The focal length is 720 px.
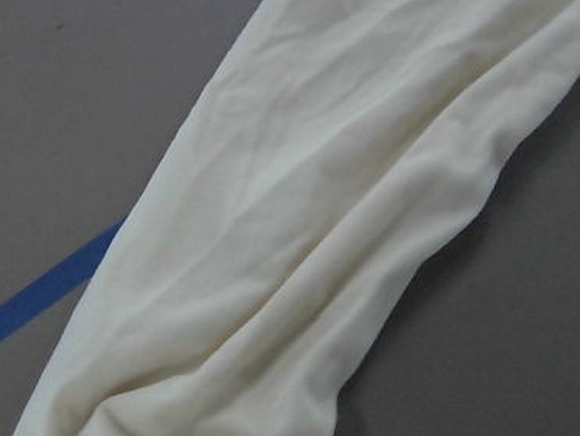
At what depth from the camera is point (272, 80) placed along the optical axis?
243 millimetres

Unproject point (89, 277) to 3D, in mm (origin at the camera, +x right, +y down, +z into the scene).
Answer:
(-62, 19, 223)

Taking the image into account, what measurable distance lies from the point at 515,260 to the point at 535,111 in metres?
0.051

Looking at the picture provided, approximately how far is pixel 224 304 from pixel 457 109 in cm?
9.8

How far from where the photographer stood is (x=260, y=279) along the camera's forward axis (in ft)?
0.712

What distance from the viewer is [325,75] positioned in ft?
0.800

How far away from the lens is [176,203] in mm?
226

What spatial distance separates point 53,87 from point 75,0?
37 millimetres

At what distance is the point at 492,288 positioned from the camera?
222 mm

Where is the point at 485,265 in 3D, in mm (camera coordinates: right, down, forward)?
(59, 14, 225)

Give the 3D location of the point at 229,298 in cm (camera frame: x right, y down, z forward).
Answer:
(-1.8, 2.4, 21.4)

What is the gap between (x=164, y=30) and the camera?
253 millimetres

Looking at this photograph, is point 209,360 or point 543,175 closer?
point 209,360

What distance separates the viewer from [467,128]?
0.235m

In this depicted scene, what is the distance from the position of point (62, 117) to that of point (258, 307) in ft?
0.312

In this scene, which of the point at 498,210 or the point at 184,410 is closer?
the point at 184,410

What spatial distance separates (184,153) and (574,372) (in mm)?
134

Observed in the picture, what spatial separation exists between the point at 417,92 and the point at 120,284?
11.3cm

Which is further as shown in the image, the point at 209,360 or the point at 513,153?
the point at 513,153

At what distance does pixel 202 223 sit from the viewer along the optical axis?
0.732ft

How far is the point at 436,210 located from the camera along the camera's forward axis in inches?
8.94
